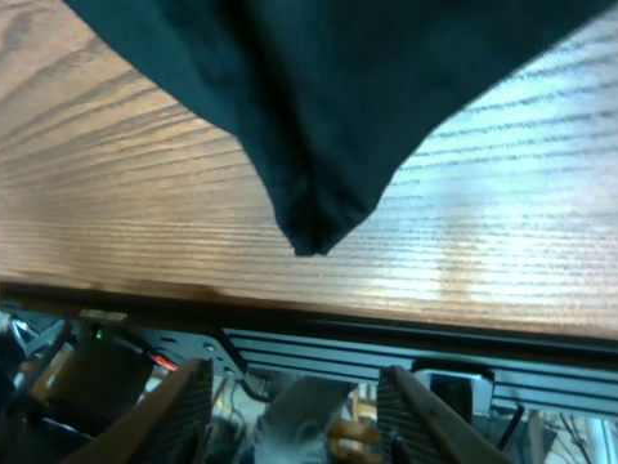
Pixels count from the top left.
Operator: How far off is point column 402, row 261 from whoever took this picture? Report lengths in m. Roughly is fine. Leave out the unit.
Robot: 0.22
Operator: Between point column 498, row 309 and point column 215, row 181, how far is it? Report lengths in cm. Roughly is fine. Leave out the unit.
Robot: 17
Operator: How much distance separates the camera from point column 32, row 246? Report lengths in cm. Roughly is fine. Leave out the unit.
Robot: 31
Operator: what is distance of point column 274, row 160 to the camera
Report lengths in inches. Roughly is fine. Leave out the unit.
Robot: 7
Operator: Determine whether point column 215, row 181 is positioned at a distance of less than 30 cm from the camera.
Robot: Yes.
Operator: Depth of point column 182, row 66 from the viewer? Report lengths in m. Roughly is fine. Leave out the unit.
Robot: 0.15
